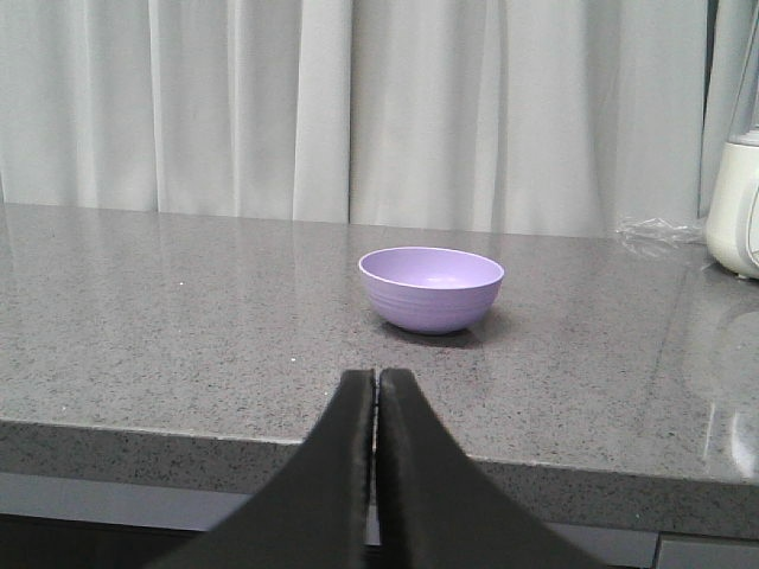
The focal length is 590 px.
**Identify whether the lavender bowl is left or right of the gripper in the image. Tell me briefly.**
My answer: right.

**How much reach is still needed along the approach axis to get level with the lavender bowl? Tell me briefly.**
Close to 13.4 in.

